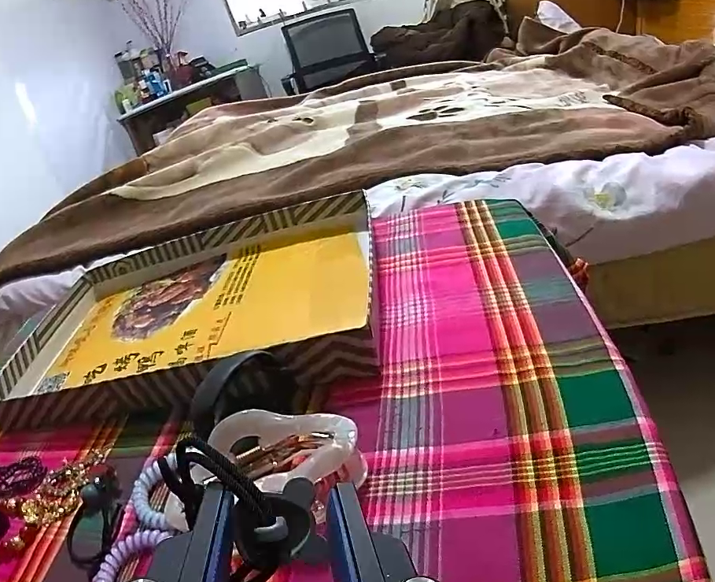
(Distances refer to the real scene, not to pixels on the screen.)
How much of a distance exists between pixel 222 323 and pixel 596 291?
53.1 cm

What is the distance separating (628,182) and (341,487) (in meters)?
0.67

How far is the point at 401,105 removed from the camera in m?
1.27

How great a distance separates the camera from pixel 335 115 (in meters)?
1.21

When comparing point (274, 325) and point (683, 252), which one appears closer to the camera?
point (274, 325)

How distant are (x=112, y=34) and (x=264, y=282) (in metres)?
2.91

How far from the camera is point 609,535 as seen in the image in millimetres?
159

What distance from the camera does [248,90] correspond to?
97.52 inches

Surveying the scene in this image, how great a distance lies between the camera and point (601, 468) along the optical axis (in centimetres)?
18.7

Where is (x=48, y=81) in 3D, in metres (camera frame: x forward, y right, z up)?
(1.840, -1.406, 1.095)

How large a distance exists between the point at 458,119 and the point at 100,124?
2023mm

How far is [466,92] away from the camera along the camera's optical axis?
128.3cm

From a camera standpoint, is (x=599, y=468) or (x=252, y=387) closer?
(x=599, y=468)

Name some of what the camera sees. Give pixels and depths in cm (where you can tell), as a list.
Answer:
- black hair tie [264, 526]
- bed [437, 123]: 98.0 cm

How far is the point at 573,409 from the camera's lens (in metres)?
0.22

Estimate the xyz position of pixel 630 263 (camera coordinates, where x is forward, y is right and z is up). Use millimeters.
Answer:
(615, 392, 55)

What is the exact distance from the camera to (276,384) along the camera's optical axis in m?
0.26

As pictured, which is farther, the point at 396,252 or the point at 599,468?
the point at 396,252
